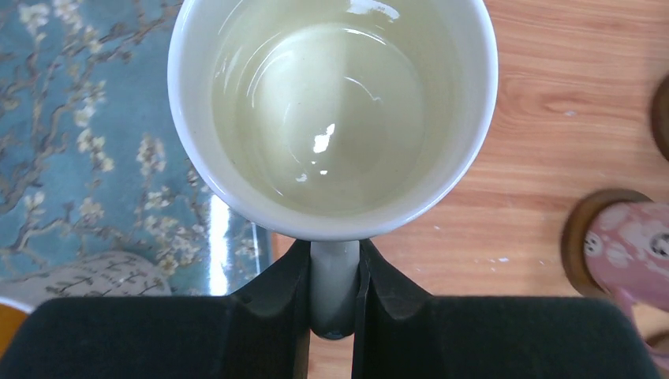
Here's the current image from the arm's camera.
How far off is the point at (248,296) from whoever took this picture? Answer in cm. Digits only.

7.4

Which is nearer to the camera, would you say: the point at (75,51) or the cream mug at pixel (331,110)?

cream mug at pixel (331,110)

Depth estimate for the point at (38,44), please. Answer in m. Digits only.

0.254

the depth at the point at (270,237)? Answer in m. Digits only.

0.277

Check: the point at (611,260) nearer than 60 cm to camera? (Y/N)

Y

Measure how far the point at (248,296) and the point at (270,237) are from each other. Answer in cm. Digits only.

20.6

